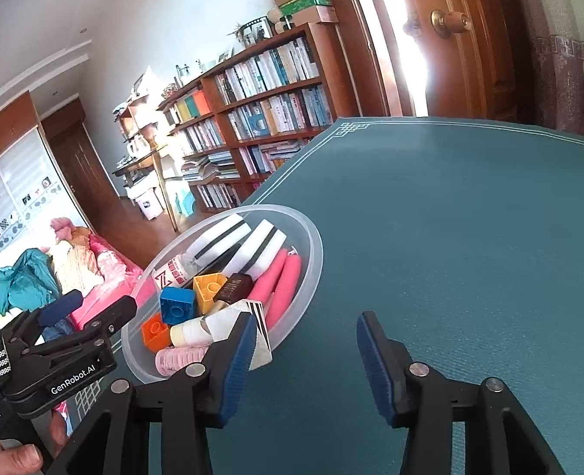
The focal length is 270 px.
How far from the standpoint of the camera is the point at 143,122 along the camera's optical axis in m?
2.190

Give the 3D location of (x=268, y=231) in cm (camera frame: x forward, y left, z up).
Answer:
(23.3, 2.0, 0.6)

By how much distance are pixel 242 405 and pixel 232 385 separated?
111mm

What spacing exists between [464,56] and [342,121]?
370 millimetres

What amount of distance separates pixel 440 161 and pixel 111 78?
3714mm

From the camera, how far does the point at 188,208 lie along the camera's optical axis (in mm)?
2433

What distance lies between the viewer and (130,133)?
7.831 ft

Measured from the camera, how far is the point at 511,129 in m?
0.334

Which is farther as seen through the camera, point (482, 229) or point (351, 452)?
point (482, 229)

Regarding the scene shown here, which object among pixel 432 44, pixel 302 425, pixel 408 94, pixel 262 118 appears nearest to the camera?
pixel 302 425

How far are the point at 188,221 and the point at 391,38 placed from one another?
223.4 cm

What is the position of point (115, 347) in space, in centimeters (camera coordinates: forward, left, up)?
(24.5, 21.2, -12.7)

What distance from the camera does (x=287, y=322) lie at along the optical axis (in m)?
0.165

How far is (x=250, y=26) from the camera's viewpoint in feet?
3.471

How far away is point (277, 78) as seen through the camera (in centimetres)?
116.9

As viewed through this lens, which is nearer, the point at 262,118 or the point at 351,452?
the point at 351,452

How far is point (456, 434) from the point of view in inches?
3.81
